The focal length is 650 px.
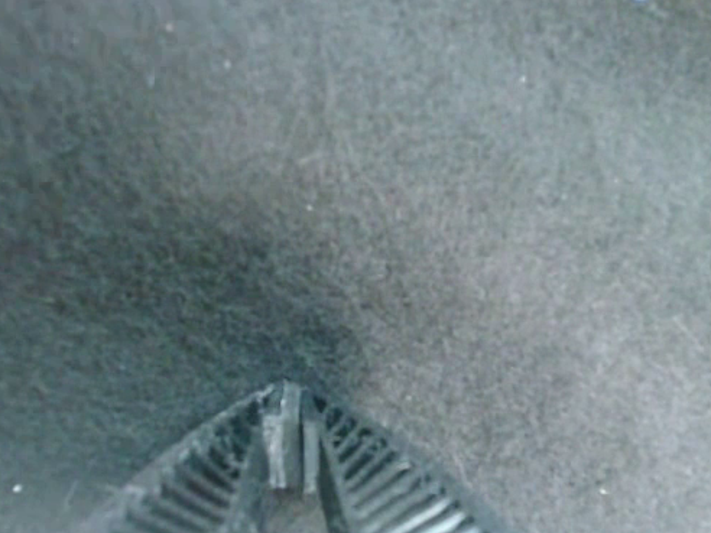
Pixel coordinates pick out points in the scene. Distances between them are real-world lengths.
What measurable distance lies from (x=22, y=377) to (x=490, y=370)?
0.096m

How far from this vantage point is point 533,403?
0.459 feet

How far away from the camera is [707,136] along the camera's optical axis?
0.434ft

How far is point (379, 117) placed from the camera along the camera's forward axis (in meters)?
0.134

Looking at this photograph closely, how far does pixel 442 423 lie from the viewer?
0.139m

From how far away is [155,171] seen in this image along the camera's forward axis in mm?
132

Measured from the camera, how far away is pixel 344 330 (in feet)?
0.446

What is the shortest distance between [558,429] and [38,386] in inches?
4.28

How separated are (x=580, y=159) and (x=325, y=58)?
57 mm

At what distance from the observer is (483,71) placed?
0.445ft

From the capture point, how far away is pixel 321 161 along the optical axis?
0.439 ft

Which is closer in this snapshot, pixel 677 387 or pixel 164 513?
pixel 164 513

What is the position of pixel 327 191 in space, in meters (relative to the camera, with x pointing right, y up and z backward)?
(-0.006, 0.015, -0.134)

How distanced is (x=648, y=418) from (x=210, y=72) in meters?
0.117

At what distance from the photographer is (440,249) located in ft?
0.448

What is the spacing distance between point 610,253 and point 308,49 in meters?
0.076

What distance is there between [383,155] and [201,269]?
0.044 metres

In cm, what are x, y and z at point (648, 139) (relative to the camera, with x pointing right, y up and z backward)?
(6.0, 2.6, -13.5)

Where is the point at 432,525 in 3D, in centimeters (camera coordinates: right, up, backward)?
(1.2, -3.9, -9.8)

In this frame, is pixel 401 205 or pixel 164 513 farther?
pixel 401 205
